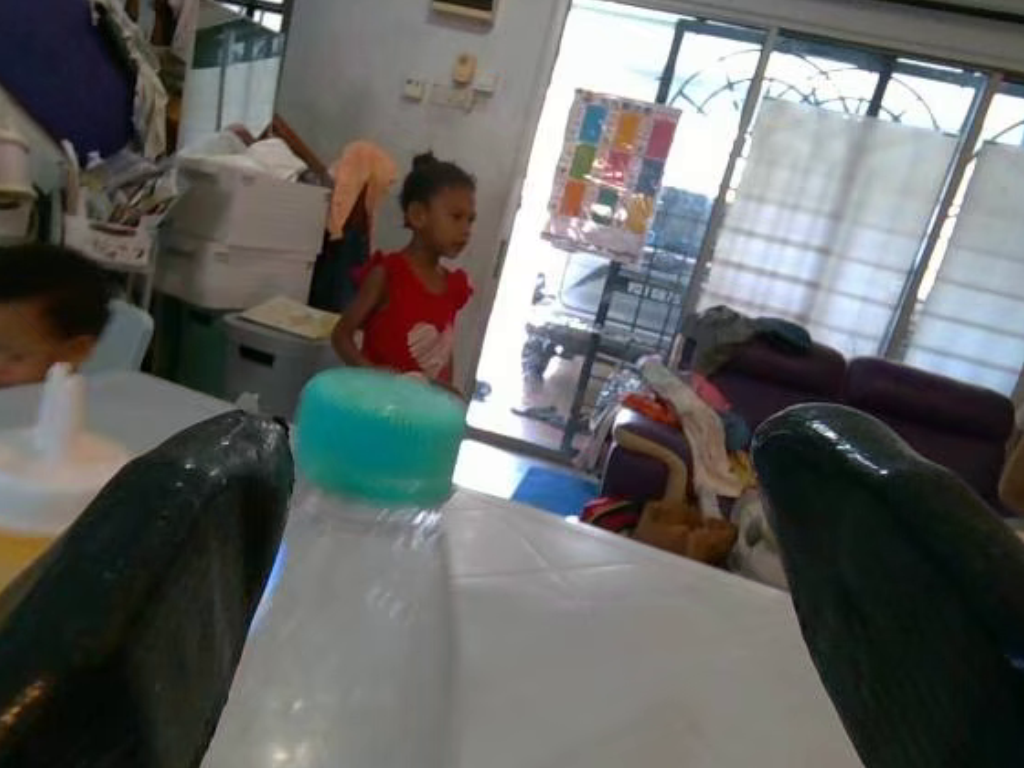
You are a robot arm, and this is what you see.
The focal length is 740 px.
Compared with 4.3 cm, is the ribbed teal bottle cap at (377, 436) narrower?
Options: Yes | No
Yes
The direction from the ribbed teal bottle cap at (377, 436) to the teal-capped bottle in the image: down or up?
Options: up | down
down
Would the teal-capped bottle have to shift to the right or to the left to be centred horizontally in the shot?
Options: right | left
right
